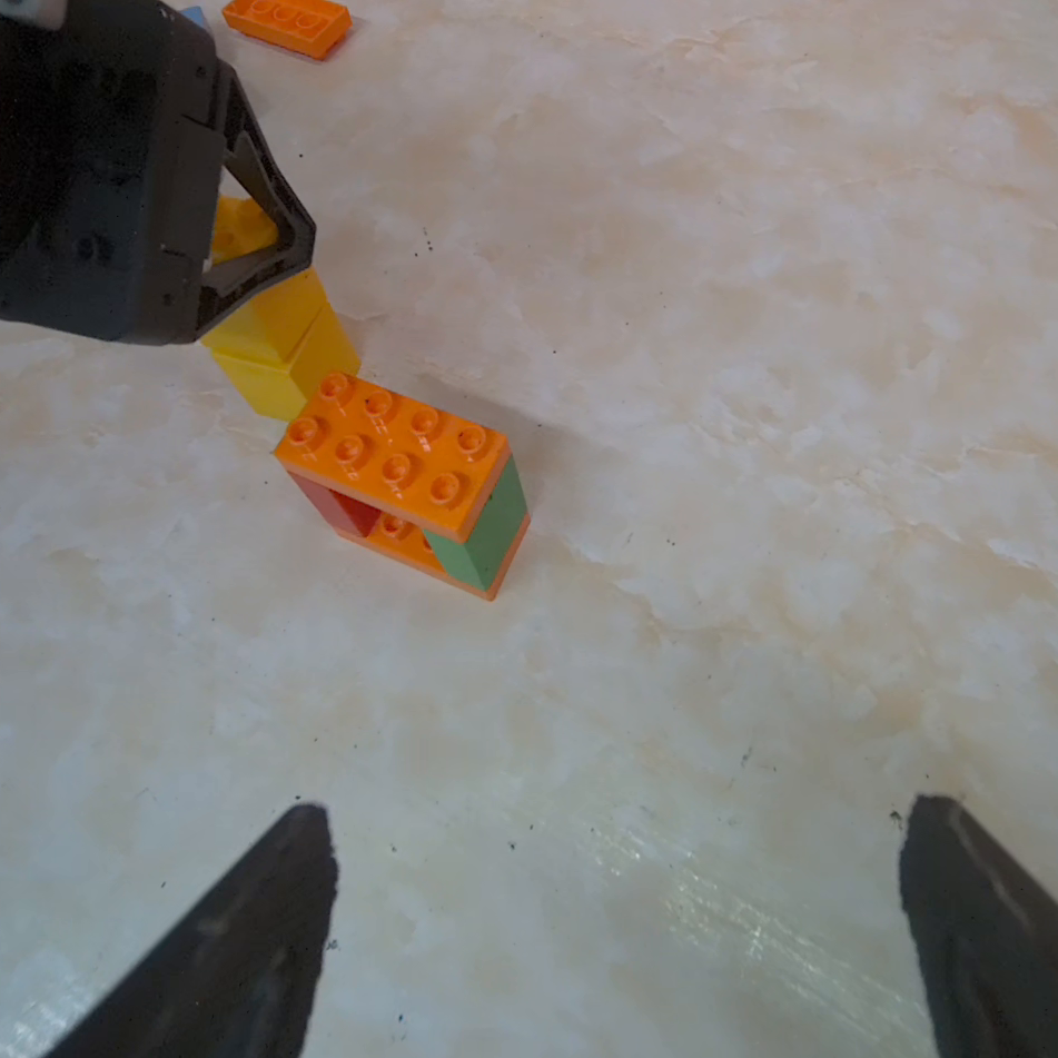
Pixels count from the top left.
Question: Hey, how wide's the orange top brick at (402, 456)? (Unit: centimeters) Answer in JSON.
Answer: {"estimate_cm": 3.3}

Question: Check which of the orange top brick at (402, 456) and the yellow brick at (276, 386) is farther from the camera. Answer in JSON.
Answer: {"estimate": "yellow brick"}

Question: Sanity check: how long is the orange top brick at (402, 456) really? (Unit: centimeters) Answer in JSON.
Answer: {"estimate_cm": 6.3}

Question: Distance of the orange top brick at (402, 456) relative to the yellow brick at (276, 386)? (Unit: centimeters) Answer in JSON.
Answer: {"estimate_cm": 6.5}

